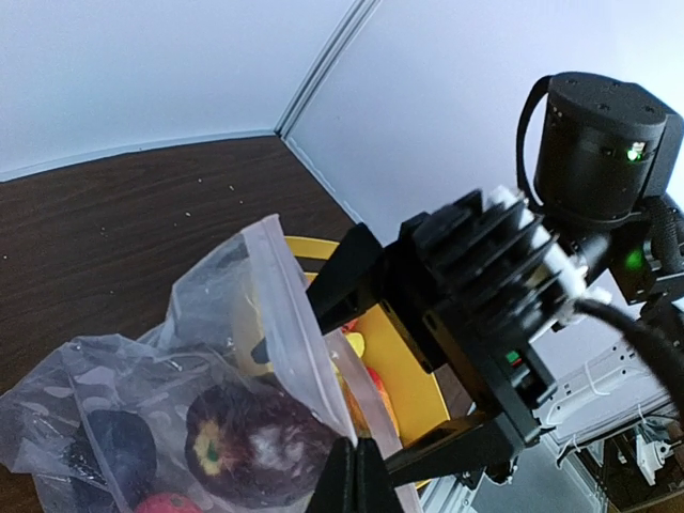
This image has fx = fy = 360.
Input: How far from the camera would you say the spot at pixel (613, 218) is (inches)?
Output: 5.2
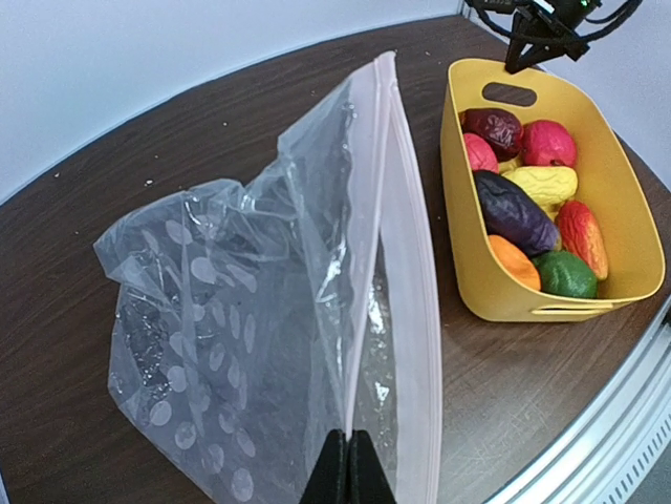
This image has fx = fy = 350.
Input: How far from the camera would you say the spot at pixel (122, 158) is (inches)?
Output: 17.8
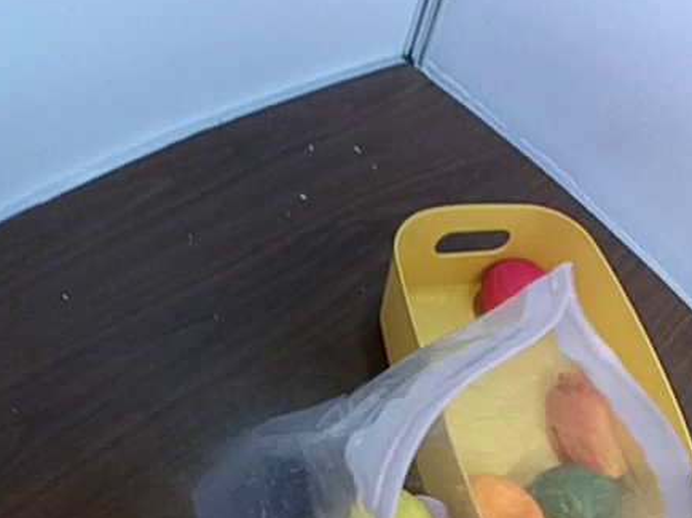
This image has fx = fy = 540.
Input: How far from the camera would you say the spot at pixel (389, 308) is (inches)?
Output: 17.8
